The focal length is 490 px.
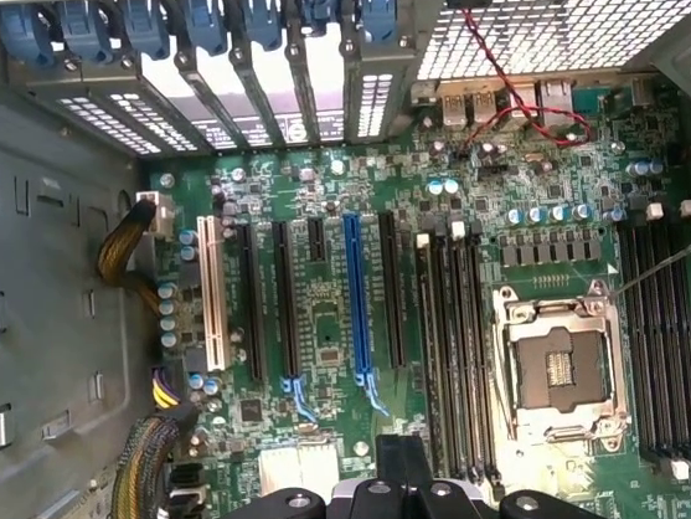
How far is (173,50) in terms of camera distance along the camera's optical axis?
0.180 meters

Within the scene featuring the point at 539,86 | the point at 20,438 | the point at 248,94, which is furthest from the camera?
the point at 539,86

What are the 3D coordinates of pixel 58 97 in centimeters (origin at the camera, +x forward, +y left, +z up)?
(19.2, 11.1, 6.3)

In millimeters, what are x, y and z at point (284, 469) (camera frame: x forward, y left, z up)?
(274, 34, -119)

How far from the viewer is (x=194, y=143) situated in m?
0.266

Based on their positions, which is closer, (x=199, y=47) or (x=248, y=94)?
(x=199, y=47)

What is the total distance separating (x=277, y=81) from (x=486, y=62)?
10.9 centimetres

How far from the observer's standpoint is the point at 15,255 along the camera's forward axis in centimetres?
17.9

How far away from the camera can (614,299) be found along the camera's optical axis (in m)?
0.285

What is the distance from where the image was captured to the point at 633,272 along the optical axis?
0.283m

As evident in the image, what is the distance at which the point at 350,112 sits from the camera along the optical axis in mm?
239

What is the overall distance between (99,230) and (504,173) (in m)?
0.223

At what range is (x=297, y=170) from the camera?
289 millimetres

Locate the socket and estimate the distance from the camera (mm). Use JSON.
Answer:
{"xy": [560, 369], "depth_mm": 282}

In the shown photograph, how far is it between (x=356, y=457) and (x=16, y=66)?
24.6 cm

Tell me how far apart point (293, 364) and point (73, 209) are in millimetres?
135

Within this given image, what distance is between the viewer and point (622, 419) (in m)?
0.281

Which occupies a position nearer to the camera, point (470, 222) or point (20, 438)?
point (20, 438)
